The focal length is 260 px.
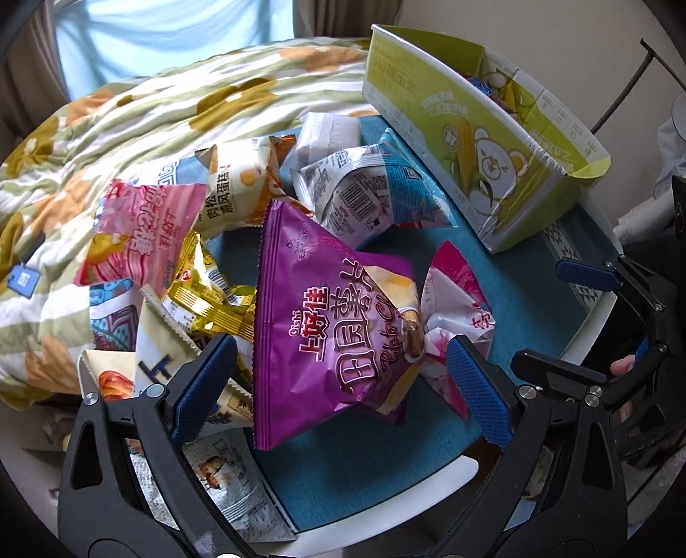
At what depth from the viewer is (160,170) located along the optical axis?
0.881ft

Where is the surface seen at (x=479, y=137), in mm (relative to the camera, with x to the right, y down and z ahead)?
(124, -112, 196)

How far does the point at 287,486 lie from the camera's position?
0.470 feet

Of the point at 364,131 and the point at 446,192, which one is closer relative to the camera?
the point at 446,192

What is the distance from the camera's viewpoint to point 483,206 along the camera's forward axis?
9.09 inches

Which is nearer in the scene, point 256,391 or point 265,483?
point 256,391

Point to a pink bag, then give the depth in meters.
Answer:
(142, 232), 0.164 meters

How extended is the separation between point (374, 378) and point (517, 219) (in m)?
0.186

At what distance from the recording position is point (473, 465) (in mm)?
140

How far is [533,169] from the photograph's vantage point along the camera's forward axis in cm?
15.8

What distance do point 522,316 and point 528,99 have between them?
0.364 m

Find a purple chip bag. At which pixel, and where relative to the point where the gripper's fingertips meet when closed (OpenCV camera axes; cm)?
[326, 326], offset (-0.7, -0.4, -0.6)

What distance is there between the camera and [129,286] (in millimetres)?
197

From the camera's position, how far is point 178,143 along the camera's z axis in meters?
0.532

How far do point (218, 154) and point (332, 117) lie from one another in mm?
146

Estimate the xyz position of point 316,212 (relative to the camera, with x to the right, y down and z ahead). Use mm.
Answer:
(-23, -44, 227)

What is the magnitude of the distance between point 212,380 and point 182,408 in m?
0.023

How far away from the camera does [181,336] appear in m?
0.125
